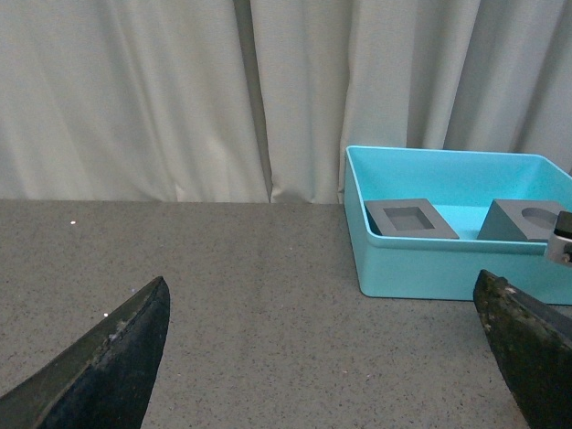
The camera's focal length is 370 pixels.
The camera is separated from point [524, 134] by 62.3 cm.
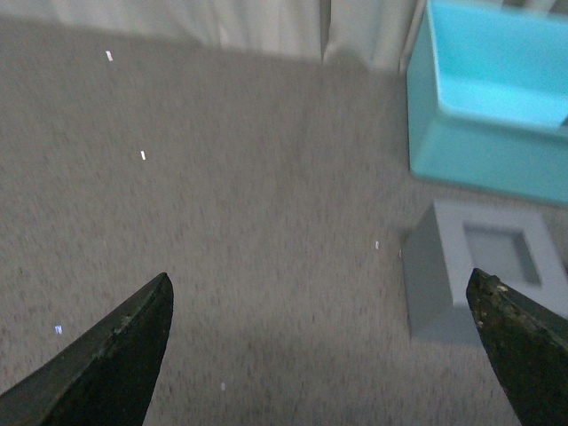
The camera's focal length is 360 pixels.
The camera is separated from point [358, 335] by 29.6 cm.
